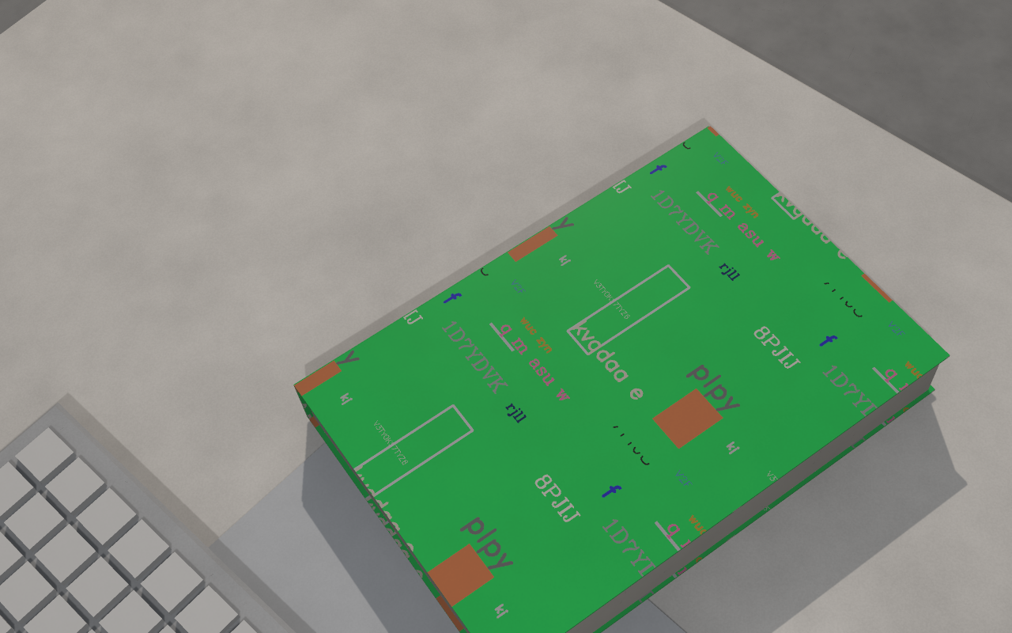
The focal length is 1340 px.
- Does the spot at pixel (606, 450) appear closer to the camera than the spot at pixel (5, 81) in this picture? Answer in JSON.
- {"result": true}
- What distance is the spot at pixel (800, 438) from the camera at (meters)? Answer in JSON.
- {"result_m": 0.476}
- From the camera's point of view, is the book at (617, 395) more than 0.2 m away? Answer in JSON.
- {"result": true}
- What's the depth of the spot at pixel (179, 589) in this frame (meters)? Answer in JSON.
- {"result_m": 0.473}
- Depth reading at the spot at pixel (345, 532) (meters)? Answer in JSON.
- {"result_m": 0.499}
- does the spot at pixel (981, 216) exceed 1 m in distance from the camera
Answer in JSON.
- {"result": false}
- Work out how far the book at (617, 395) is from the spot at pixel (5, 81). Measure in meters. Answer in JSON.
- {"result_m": 0.340}
